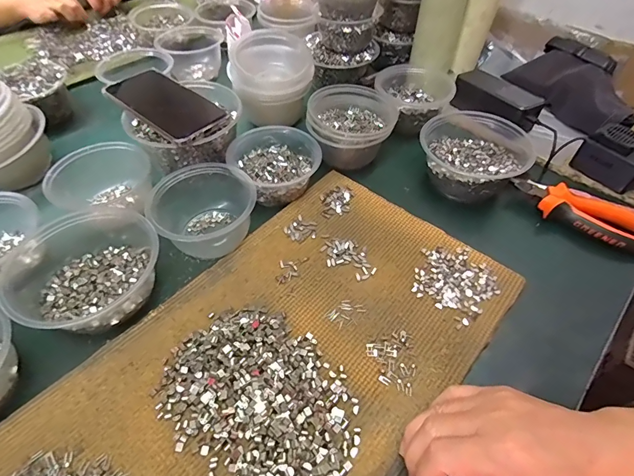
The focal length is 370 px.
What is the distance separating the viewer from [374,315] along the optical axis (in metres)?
0.373

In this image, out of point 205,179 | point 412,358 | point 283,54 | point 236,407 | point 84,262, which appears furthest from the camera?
point 283,54

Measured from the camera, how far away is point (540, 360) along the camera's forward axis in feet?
1.162

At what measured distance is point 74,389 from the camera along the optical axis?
0.326 metres

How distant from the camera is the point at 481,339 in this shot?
1.161 ft

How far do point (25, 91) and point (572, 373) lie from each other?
2.464ft

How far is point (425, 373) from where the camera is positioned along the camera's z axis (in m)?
0.335

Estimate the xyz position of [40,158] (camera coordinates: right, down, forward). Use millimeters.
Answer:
(-380, -108, 515)

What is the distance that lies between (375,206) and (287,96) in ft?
0.717

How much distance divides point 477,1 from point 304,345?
54.2cm

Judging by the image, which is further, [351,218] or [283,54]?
[283,54]

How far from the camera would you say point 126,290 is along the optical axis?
1.230ft

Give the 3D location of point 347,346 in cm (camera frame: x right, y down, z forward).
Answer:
(2.9, 10.2, 35.1)

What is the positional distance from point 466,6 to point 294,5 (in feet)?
1.132

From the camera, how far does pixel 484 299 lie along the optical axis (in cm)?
38.0

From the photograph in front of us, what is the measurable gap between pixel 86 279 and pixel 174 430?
0.603 ft

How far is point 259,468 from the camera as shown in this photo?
0.283 meters

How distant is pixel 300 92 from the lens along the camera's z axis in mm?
563

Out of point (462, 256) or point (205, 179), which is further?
point (205, 179)

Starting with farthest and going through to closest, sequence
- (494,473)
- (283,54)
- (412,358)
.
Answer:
(283,54) > (412,358) > (494,473)

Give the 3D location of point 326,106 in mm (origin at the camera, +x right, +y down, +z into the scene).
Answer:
(13, -187, 533)

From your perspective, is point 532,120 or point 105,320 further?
point 532,120

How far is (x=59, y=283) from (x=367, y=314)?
31.2 centimetres
